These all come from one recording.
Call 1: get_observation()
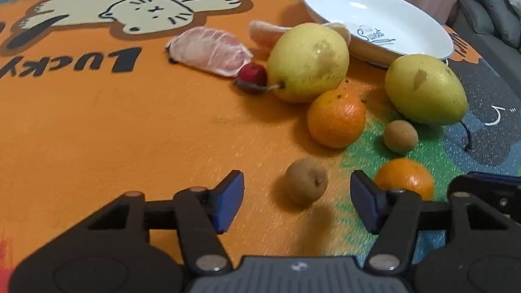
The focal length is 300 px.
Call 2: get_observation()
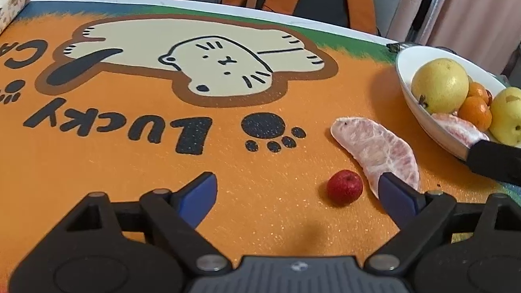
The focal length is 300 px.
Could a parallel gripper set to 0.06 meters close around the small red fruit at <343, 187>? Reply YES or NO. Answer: YES
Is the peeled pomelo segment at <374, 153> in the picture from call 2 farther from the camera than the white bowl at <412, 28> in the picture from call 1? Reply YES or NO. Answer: NO
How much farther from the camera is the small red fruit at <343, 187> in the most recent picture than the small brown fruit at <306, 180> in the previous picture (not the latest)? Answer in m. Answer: 0.031 meters
